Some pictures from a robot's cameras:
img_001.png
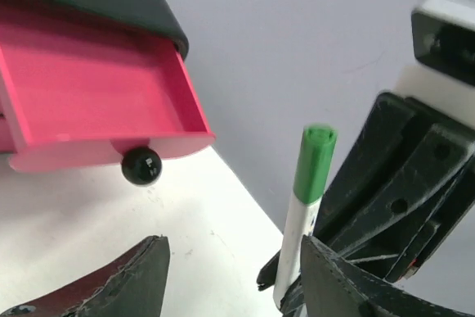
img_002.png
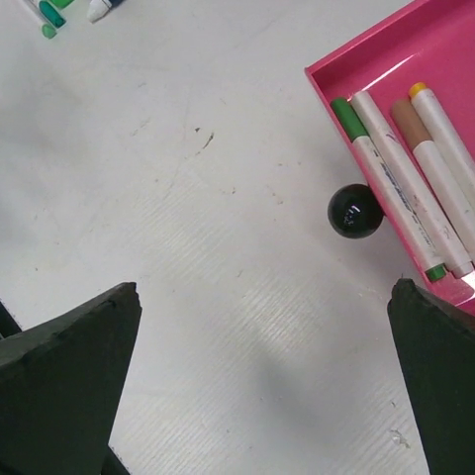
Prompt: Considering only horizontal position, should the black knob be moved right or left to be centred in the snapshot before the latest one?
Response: Right

